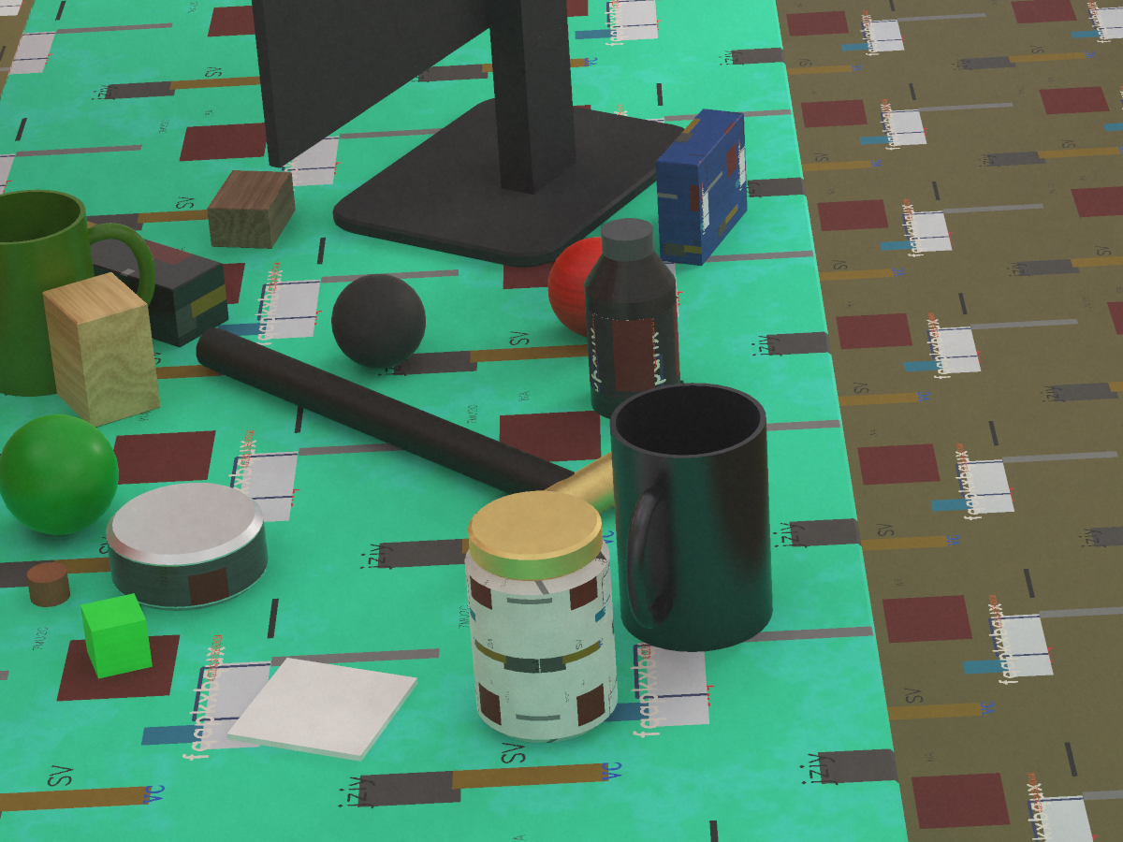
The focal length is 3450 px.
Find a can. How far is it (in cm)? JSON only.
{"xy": [187, 546], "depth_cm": 183.3}
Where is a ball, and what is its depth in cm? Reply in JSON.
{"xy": [378, 321], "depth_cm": 204.2}
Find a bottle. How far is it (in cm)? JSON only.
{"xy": [630, 317], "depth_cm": 196.7}
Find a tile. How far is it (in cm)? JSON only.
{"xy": [323, 709], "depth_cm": 174.5}
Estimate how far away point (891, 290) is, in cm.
350.9
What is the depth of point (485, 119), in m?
2.373
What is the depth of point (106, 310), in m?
2.009
